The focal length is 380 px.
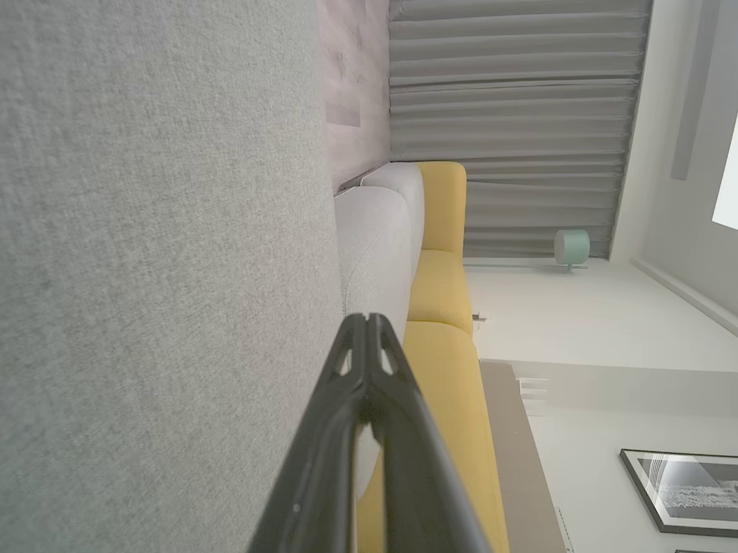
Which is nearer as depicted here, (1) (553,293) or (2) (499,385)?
(2) (499,385)

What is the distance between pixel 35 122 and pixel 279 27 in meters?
0.20

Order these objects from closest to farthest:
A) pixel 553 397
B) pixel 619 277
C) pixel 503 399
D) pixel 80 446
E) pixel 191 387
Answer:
pixel 80 446, pixel 191 387, pixel 503 399, pixel 553 397, pixel 619 277

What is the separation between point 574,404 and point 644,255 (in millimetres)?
2165

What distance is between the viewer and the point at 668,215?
3161mm

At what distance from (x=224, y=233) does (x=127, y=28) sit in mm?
87

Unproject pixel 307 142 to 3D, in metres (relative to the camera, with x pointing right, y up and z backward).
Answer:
(-0.048, 0.105, -0.307)

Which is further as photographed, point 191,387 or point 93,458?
point 191,387

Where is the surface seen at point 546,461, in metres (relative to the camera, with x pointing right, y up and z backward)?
(0.809, -0.841, -1.692)

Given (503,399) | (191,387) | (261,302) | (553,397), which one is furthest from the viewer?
(553,397)

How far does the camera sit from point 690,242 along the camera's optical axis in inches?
112.72

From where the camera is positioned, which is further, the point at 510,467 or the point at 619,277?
the point at 619,277

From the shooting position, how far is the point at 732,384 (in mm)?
1880

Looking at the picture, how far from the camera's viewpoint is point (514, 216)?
359.0 centimetres

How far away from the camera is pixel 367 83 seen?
7.949ft

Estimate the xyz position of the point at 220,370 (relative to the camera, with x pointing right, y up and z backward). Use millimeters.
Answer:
(-72, -46, -182)

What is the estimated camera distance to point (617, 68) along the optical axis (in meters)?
3.13

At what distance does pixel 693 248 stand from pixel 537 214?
1.19 metres

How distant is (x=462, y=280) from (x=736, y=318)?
68.43 inches

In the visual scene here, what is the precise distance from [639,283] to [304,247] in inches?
139.45

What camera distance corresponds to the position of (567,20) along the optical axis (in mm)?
3076

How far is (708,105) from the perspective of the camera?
2.73 m

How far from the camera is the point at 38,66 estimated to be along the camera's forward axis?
0.10 metres
